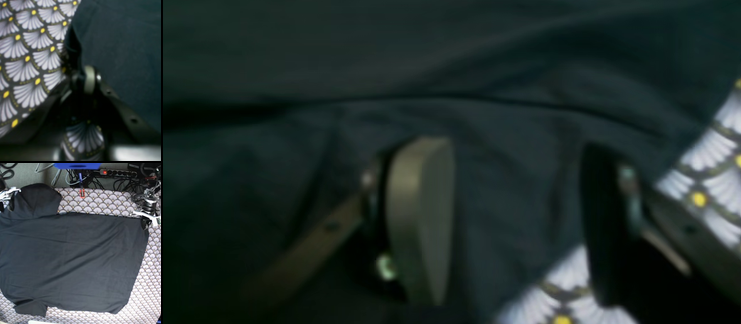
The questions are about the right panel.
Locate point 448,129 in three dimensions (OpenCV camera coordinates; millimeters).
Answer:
(-1, -15, 190)

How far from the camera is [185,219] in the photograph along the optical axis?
200 mm

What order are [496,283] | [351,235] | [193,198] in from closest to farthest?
[351,235], [496,283], [193,198]

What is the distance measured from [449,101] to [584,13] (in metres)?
0.08

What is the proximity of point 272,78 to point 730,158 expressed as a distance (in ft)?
0.73

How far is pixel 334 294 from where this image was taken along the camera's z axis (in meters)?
0.08

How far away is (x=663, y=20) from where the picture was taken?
17.8cm

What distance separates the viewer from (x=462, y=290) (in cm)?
16.2

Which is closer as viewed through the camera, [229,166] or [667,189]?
[667,189]

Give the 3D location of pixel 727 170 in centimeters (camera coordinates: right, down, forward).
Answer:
(12.4, 0.3, 15.9)

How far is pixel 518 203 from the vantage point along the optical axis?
17.2cm

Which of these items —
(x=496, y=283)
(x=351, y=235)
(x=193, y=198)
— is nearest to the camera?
(x=351, y=235)

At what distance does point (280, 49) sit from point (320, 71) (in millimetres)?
27

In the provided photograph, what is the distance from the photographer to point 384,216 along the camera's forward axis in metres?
0.09

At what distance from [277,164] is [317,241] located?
0.434 feet

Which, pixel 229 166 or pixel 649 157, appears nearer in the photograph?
pixel 649 157

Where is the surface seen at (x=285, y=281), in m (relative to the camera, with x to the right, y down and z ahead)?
(-0.027, 0.020, 0.069)

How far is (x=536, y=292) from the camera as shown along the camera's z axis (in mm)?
160

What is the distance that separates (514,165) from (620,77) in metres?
0.07

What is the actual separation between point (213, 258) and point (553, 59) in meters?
0.18

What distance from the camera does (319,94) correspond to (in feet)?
0.68

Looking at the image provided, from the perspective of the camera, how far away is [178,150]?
213 mm
